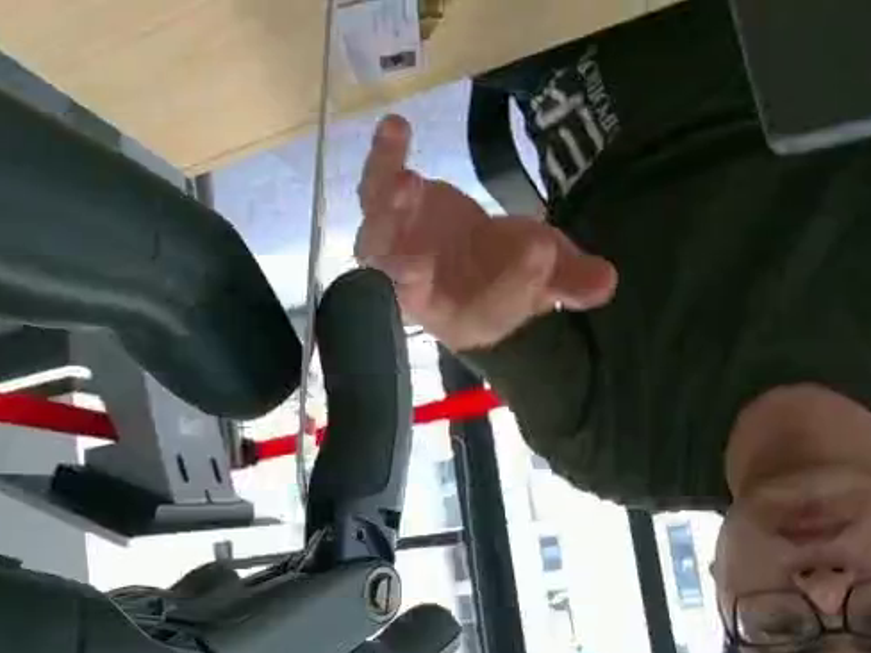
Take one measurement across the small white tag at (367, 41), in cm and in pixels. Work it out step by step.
Actual size ~ 5.9 cm
Opposite edges: (336, 41), (422, 41)
Size in pixels = 422 - 336 = 86 px
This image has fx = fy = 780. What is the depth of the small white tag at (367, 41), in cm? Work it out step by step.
Distance = focal length * actual size / size in pixels = 780 * 5.9 / 86 = 53.5 cm
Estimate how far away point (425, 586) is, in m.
3.239
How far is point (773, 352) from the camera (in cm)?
65.0
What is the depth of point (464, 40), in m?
0.527
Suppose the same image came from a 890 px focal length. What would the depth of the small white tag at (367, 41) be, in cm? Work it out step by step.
Distance = focal length * actual size / size in pixels = 890 * 5.9 / 86 = 61.1 cm
